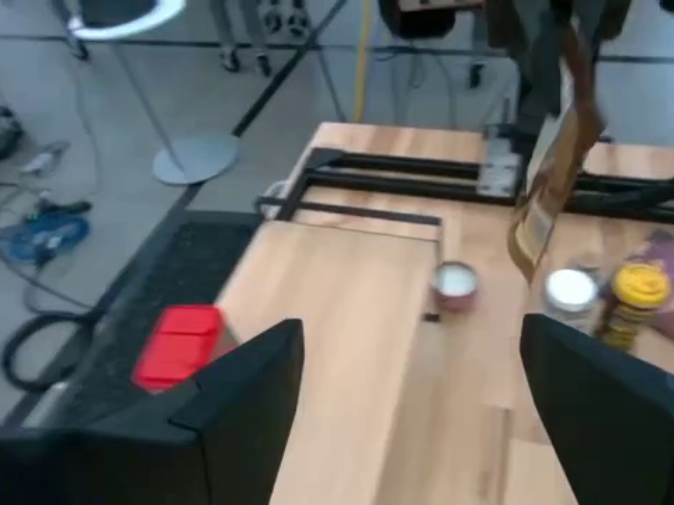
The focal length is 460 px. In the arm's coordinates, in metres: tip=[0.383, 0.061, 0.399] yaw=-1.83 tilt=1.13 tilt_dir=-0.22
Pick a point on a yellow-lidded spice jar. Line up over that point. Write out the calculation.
Yellow-lidded spice jar: pixel (642, 285)
Going straight down, the gripper lands: below the image
Error right in the image: about 0.231 m
Error up in the image: about 0.236 m
Image right, in the arm's axes = (cos(yaw), sin(yaw)) = (cos(-1.83), sin(-1.83)) = (-0.256, -0.967)
Image up, in the arm's axes = (-sin(yaw), cos(yaw)) = (0.967, -0.256)
Move = error right * image right + error up * image up = 0.231 * (-0.256, -0.967) + 0.236 * (0.967, -0.256) = (0.169, -0.284) m
Goal = tip + move = (0.383, 0.061) + (0.169, -0.284) = (0.552, -0.223) m
Length of the move = sqrt(0.169^2 + (-0.284)^2) = 0.330 m
Lined up already (within 0.02 m)? 0.330 >= 0.02, so no
